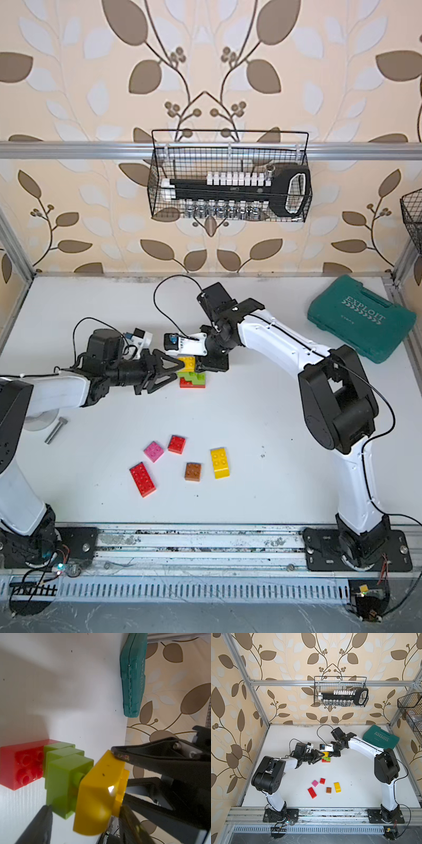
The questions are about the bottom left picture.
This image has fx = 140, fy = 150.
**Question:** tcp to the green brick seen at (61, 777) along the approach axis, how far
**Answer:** 0.8 cm along the approach axis.

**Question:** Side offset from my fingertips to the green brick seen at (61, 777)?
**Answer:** 1.6 cm left.

